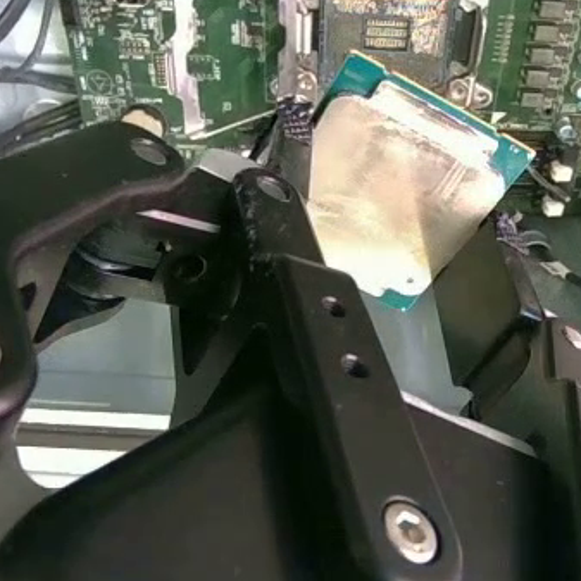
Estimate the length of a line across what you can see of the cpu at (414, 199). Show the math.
Actual size ~ 4.1 cm
Edges: (311, 135), (472, 235)
Size in pixels = sqrt((472 - 311)**2 + (235 - 135)**2) = 190 px
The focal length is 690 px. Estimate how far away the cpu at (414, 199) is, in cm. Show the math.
Distance from the camera = focal length * actual size / size in pixels = 690 * 4.1 / 190 = 14.9 cm
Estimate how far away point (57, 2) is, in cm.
31.0
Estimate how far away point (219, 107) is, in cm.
32.4
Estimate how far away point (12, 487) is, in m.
0.064
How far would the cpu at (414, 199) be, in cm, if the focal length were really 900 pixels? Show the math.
Distance from the camera = focal length * actual size / size in pixels = 900 * 4.1 / 190 = 19.4 cm
